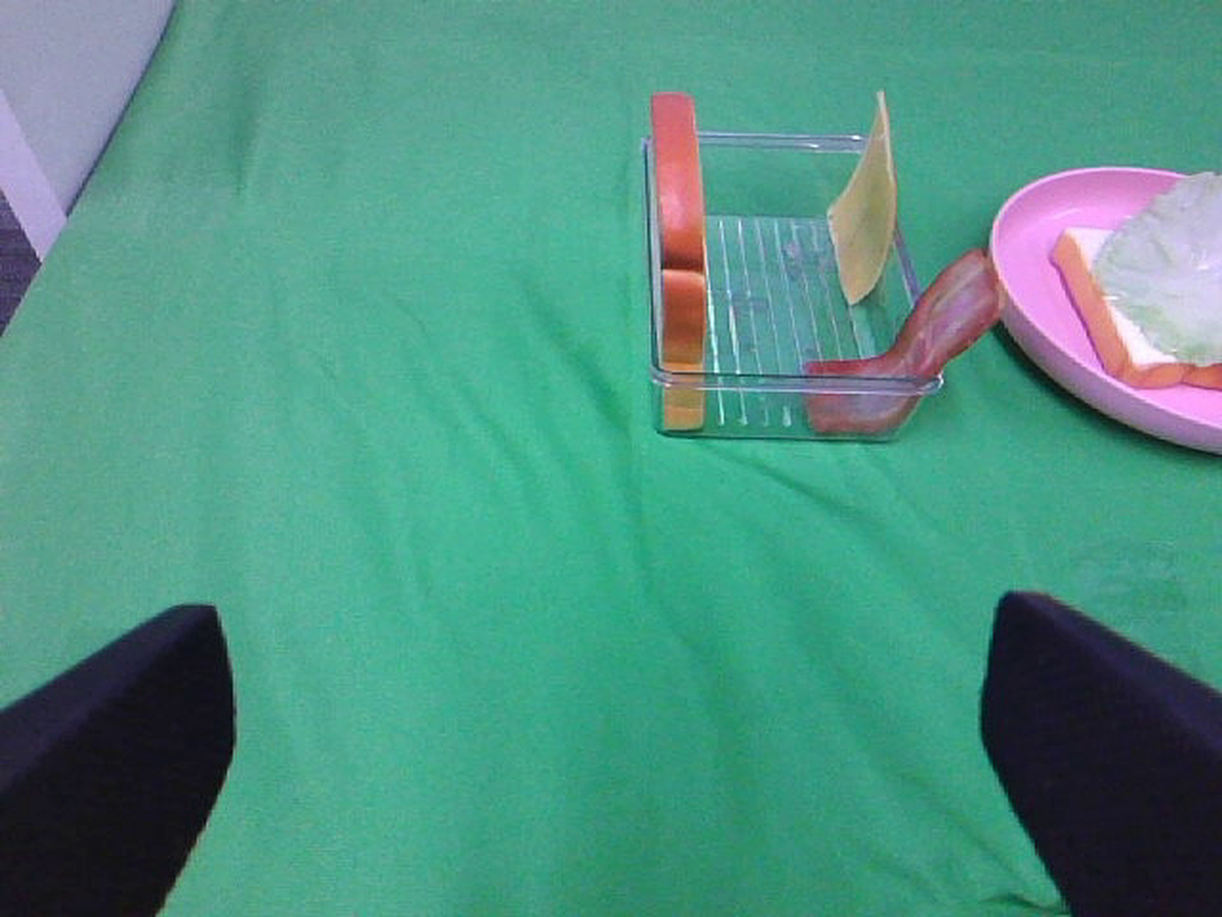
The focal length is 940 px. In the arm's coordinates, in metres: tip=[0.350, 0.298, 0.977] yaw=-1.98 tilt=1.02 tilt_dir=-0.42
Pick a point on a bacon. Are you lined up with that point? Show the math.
Bacon: at (907, 352)
Going straight down, the gripper lands: below the picture
Error right in the picture ≈ 0.149 m
Error up in the picture ≈ 0.245 m
Picture right, in the arm's axes = (cos(yaw), sin(yaw)) = (cos(-1.98), sin(-1.98)) = (-0.398, -0.917)
Picture up, in the arm's axes = (-sin(yaw), cos(yaw)) = (0.917, -0.398)
Move = error right × picture right + error up × picture up = 0.149 × (-0.398, -0.917) + 0.245 × (0.917, -0.398) = (0.165, -0.234) m
Target = tip + move = (0.350, 0.298) + (0.165, -0.234) = (0.515, 0.064) m
Distance to move = √(0.165² + (-0.234)²) = 0.286 m
Lined up (within 0.02 m)? 0.286 ≥ 0.02, so no
